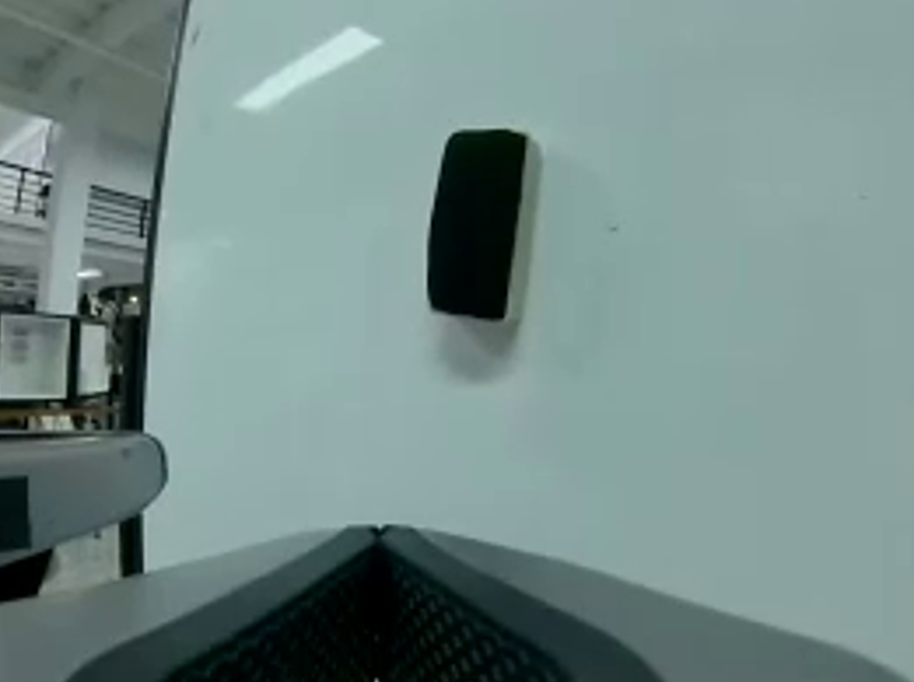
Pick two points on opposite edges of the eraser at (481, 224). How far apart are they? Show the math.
Actual size: about 10.9 cm
Endpoints: (469, 321), (493, 130)
Size in pixels = sqrt((493 - 469)^2 + (321 - 130)^2) = 193 px
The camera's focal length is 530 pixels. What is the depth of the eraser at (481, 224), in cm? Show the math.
Depth = focal length * actual size / size in pixels = 530 * 10.9 / 193 = 29.9 cm
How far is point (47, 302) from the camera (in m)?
2.726
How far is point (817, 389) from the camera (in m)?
0.202
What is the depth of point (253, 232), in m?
0.454
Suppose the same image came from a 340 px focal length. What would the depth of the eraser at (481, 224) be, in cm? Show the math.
Depth = focal length * actual size / size in pixels = 340 * 10.9 / 193 = 19.2 cm
